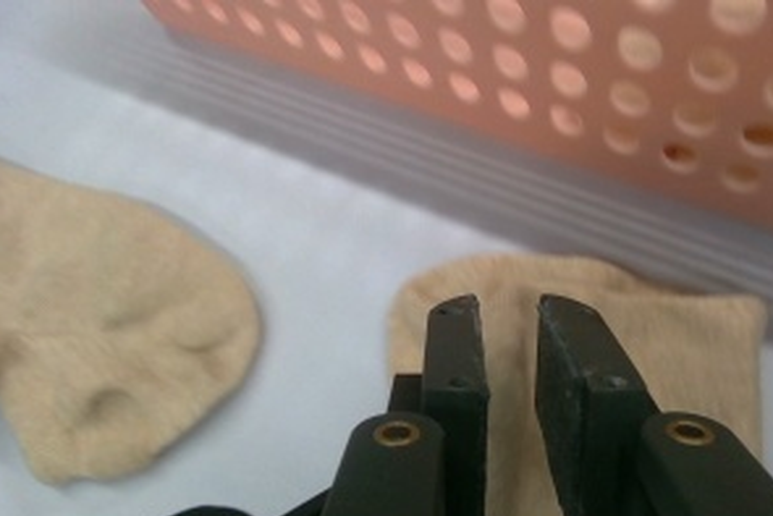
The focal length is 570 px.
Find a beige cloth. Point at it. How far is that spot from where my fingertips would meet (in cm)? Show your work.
Where the fingertips would meet: pixel (507, 347), depth ≈ 11.2 cm
Beige cloth: pixel (82, 315), depth ≈ 16.7 cm
Forward = object depth - fingertip depth = 16.7 - 11.2 = 5.5 cm
Right of the fingertips ≈ -12.1 cm
Down from the fingertips ≈ -0.6 cm
Total distance = √(forward² + right² + down²) = √(5.5² + (-12.1)² + (-0.6)²) = 13.3 cm
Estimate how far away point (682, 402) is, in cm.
12.5
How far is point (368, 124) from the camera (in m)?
0.185
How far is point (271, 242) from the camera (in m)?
0.175
